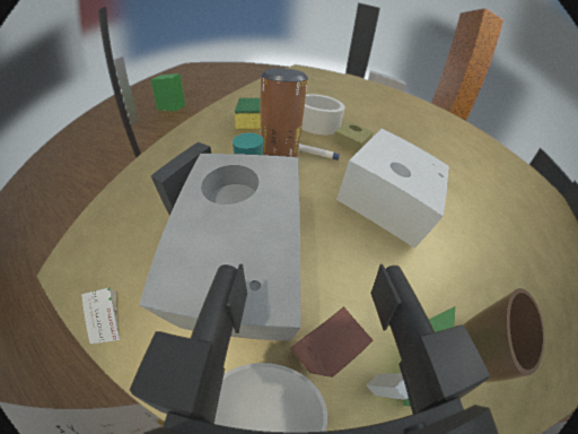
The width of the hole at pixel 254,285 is 7 millimeters.
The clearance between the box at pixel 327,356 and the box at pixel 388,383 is 41 millimeters.
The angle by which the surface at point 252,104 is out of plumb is 90 deg.
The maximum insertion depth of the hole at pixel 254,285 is 3 millimeters.
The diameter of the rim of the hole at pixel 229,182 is 48 millimeters.
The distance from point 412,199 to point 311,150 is 178 millimeters.
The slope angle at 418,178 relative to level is 0 deg.
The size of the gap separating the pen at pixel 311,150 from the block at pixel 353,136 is 44 millimeters.
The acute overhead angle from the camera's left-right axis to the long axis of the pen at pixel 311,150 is 16 deg.
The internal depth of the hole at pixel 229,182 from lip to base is 24 millimeters.
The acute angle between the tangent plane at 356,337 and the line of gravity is 90 deg.
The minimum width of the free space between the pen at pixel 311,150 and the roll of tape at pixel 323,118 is 62 millimeters.
